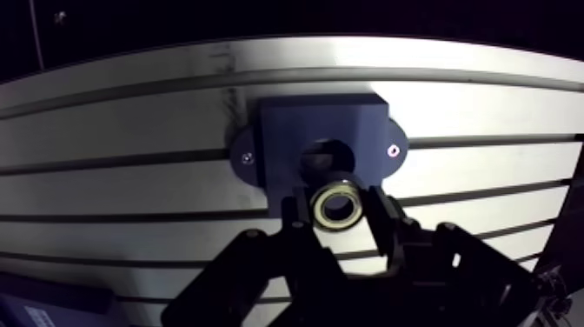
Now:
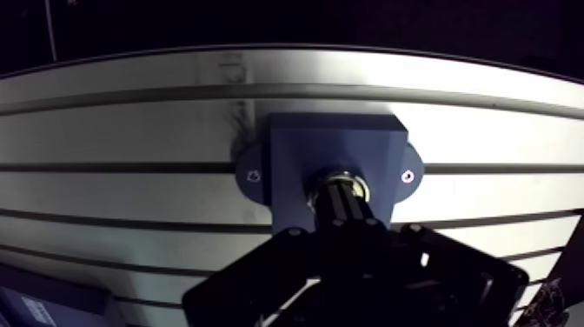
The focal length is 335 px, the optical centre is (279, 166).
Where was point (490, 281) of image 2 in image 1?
on the gripper
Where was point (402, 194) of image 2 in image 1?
[390, 168]
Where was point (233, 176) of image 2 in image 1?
[228, 162]
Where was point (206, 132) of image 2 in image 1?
[200, 121]
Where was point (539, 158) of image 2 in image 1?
[520, 129]
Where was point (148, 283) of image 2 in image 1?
[150, 279]
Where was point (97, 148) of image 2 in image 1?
[96, 144]
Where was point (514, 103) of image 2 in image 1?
[490, 77]
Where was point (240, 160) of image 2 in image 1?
[233, 145]
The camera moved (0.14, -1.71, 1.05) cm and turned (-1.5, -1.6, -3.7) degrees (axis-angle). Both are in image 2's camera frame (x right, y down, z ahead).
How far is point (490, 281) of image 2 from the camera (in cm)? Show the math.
Same point in image 1: it moves with the camera, so can't triangulate
Depth by eye ≈ 9.5 cm
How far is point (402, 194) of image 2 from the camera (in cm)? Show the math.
Same point in image 1: (390, 168)
Lens distortion: too large to triangulate
Depth by eye ≈ 20.5 cm
